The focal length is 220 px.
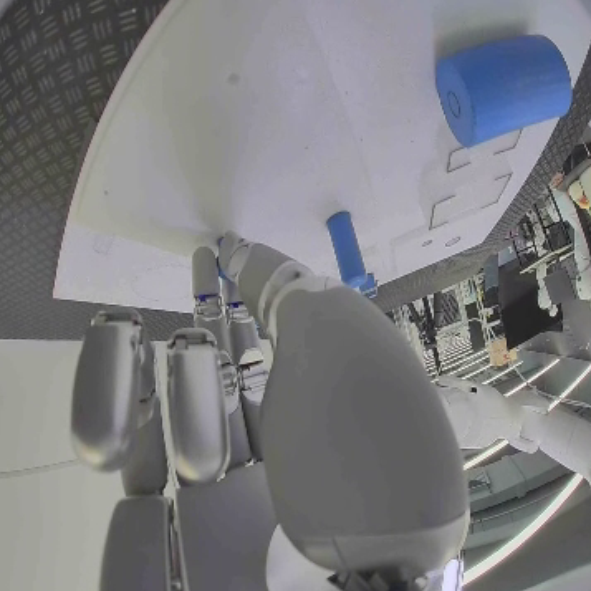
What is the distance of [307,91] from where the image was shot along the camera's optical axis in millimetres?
74

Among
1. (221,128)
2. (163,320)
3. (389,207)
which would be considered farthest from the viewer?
(163,320)

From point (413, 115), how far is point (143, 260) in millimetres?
187

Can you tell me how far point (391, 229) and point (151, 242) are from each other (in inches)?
7.56

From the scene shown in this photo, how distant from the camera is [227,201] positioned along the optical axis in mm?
112

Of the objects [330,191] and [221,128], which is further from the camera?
[330,191]

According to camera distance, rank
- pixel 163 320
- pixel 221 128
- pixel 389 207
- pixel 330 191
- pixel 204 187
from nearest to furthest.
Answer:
pixel 221 128, pixel 204 187, pixel 330 191, pixel 389 207, pixel 163 320

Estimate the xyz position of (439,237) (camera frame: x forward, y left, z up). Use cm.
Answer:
(22.5, -16.6, 5.7)

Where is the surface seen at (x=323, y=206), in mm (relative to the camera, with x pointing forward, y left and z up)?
(140, -18, 46)

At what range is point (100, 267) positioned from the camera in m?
0.131

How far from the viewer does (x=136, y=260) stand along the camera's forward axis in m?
0.141

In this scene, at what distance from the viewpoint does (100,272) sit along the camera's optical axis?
13.5 cm

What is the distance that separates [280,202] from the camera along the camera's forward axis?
0.126 metres

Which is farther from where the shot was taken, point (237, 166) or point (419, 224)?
point (419, 224)

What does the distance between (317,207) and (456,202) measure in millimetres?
108

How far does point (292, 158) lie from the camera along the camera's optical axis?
101 millimetres

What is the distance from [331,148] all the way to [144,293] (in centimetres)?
19.1

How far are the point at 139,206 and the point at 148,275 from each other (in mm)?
88

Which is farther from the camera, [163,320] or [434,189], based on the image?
[163,320]

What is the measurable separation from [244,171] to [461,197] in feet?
0.497

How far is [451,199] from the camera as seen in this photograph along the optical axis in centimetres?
13.4

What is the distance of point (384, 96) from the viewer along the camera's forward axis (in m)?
0.082

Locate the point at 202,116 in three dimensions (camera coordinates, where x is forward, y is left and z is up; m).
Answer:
(0.069, 0.033, 0.054)
